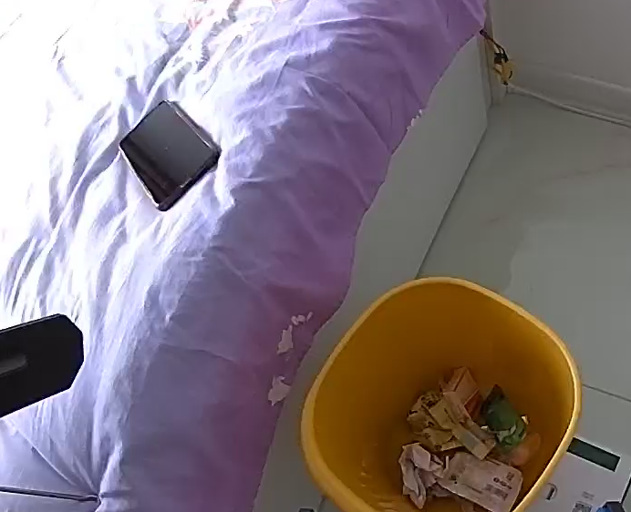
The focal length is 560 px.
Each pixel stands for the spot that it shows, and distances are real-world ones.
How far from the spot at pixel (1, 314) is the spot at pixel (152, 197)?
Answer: 23.6 cm
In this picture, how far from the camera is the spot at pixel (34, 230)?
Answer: 59.7 cm
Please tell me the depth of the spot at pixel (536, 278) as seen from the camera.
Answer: 83.6 cm
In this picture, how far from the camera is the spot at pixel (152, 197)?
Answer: 51.3 cm
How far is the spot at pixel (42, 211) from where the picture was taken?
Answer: 60.7 cm
